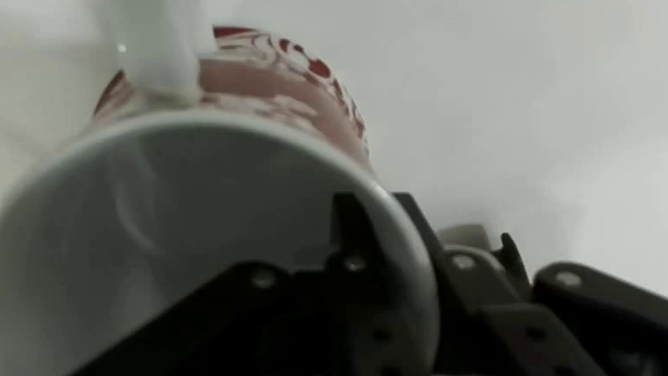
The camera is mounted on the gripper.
Prompt: Camera-to-spot at pixel (654, 41) range (millimetres)? Tell me briefly.
Response: Maybe 201 mm.

Prompt: Of the spot at pixel (491, 38) and the spot at pixel (188, 345), which lies nearer to the camera? Answer in a sentence.
Response: The nearer one is the spot at pixel (188, 345).

Prompt: Note to self: check how much farther the spot at pixel (644, 274) is from the camera than the spot at pixel (441, 37). (Unit: millimetres) Answer in a sentence.
Response: The spot at pixel (644, 274) is 44 mm farther back.

Prompt: how about the spot at pixel (411, 81), is it farther than 290 mm from the camera
Reply YES or NO.
Response: NO

